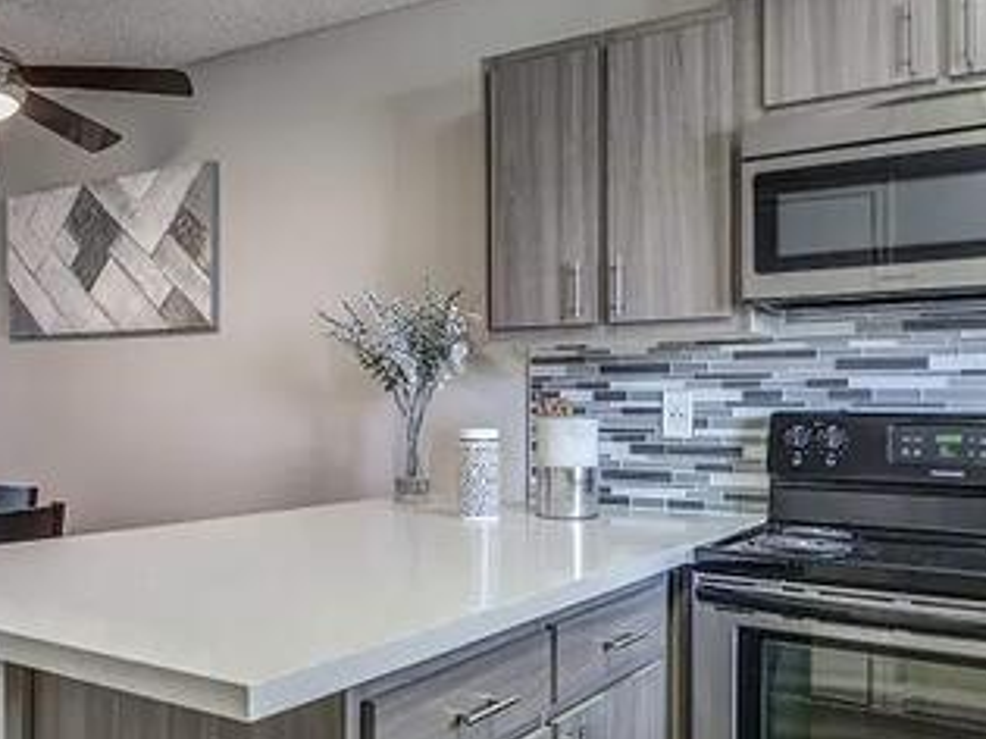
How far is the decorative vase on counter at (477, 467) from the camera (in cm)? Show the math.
Edges: (480, 427), (480, 518)
Actual size ≈ 22.2 cm
Size in pixels = 518 - 427 = 91 px
Focal length ≈ 1040 px
Depth = focal length · actual size / size in pixels = 1040 · 22.2 / 91 = 253.7 cm
